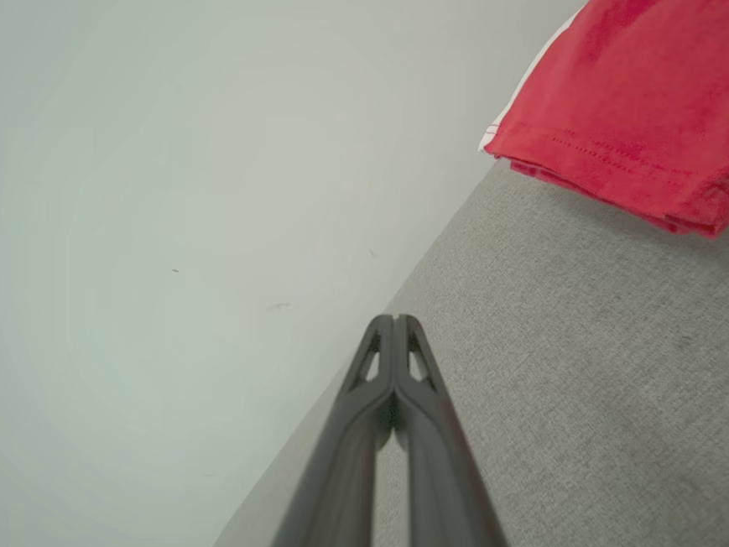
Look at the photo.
[request] How much distance separates the camera from pixel (667, 435)? Tell me briefly.
[reply] Close to 14.8 cm.
[request] Which is closest to the camera between pixel (683, 542) and pixel (507, 512)? Tell me briefly.
[reply] Pixel (683, 542) is closest.
[request] Less than 6.3 cm from the camera: is that where pixel (669, 518) is? Answer yes or no.
[reply] No
[request] Give me the depth of pixel (608, 513). Tell me briefly.
[reply] About 15.5 cm from the camera.
[request] Give the depth of pixel (695, 408) relative to the camera. Tell me briefly.
[reply] Looks like 14.4 cm.
[request] Find the distance between pixel (685, 440) and the camera. Tell me briefly.
[reply] Estimated at 14.2 cm.
